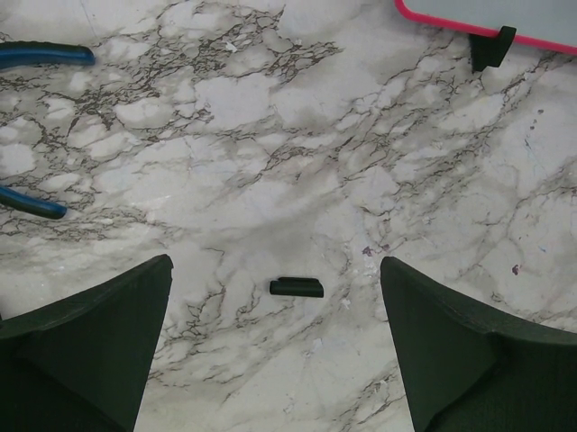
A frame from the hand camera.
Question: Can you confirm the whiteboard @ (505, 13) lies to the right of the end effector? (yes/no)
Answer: yes

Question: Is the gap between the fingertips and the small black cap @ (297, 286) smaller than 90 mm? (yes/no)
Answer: no

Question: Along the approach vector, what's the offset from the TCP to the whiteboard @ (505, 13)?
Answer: 0.23 m

